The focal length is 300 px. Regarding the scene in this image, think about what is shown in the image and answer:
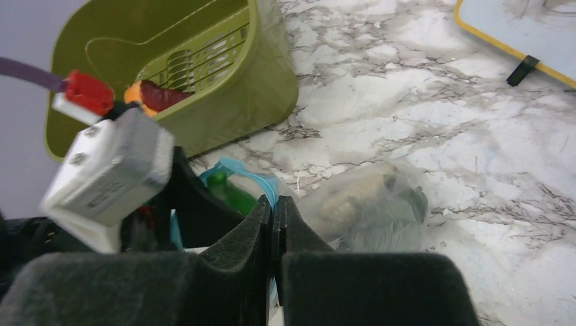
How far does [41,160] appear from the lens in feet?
2.053

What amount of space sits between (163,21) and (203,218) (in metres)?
0.456

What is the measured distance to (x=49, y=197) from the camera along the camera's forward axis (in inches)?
4.57

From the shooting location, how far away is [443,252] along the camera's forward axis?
332 mm

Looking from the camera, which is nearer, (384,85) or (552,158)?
(552,158)

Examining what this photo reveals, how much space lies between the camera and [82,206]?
0.120 m

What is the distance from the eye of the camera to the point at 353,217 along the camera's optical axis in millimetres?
313

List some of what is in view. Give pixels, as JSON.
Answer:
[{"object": "light blue zipper", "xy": [261, 182]}]

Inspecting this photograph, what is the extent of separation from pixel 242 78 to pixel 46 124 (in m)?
0.337

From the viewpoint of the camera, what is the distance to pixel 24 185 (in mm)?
609

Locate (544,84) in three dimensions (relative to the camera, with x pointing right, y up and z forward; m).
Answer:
(0.286, 0.090, 0.327)

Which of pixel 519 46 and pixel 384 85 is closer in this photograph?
pixel 519 46

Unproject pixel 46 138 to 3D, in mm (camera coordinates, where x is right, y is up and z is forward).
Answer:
(-355, 39, 424)

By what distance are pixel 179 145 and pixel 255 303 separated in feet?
1.307

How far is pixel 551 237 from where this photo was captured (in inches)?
11.63

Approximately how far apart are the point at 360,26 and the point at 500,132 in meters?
0.244

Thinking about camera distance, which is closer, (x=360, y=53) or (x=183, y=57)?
(x=360, y=53)

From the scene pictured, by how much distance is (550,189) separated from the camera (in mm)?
304
